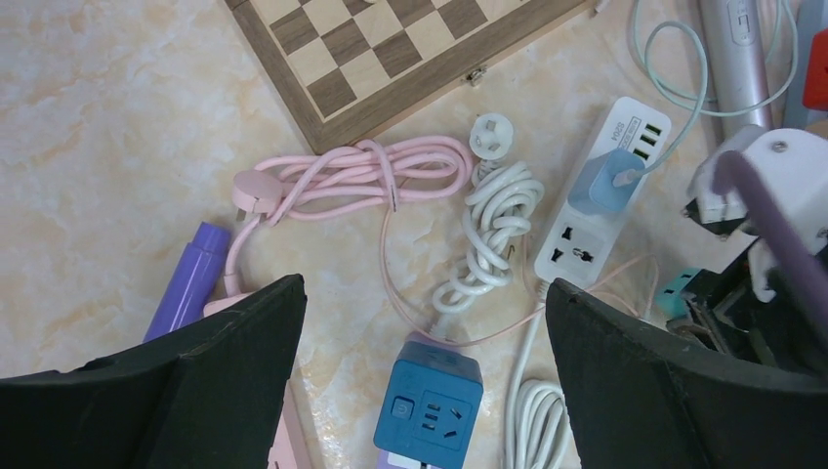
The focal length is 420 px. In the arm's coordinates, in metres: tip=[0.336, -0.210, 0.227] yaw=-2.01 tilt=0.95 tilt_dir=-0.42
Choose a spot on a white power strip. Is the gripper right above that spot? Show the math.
White power strip: pixel (570, 256)
Going straight down, the gripper lands at: (427, 278)
Gap right in the picture ≈ 0.111 m
Gap up in the picture ≈ 0.017 m
Picture right, in the arm's axes = (cos(yaw), sin(yaw)) = (cos(-2.01), sin(-2.01)) = (-0.425, -0.905)
Picture up, in the arm's axes = (-sin(yaw), cos(yaw)) = (0.905, -0.425)
Move = gap right × picture right + gap up × picture up = 0.111 × (-0.425, -0.905) + 0.017 × (0.905, -0.425) = (-0.032, -0.108) m
Goal = tip + move = (0.336, -0.210) + (-0.032, -0.108) = (0.304, -0.318) m
Length of the move = √((-0.032)² + (-0.108)²) = 0.113 m
Lined up (within 0.02 m)? 0.113 ≥ 0.02, so no
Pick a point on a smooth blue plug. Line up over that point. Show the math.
Smooth blue plug: pixel (596, 197)
Going straight down, the gripper lands at: (427, 278)
Gap right in the picture ≈ 0.115 m
Gap up in the picture ≈ 0.055 m
Picture right, in the arm's axes = (cos(yaw), sin(yaw)) = (cos(-2.01), sin(-2.01)) = (-0.425, -0.905)
Picture up, in the arm's axes = (-sin(yaw), cos(yaw)) = (0.905, -0.425)
Move = gap right × picture right + gap up × picture up = 0.115 × (-0.425, -0.905) + 0.055 × (0.905, -0.425) = (0.001, -0.127) m
Goal = tip + move = (0.336, -0.210) + (0.001, -0.127) = (0.337, -0.337) m
Length of the move = √(0.001² + (-0.127)²) = 0.127 m
Already lined up (within 0.02 m)? 0.127 ≥ 0.02, so no
